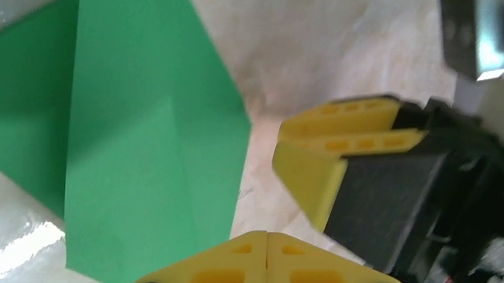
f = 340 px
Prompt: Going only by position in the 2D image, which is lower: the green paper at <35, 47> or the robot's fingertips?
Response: the robot's fingertips

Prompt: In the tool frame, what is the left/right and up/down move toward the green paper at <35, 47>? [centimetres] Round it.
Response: left 8 / up 5

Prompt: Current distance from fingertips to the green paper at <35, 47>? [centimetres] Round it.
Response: 10

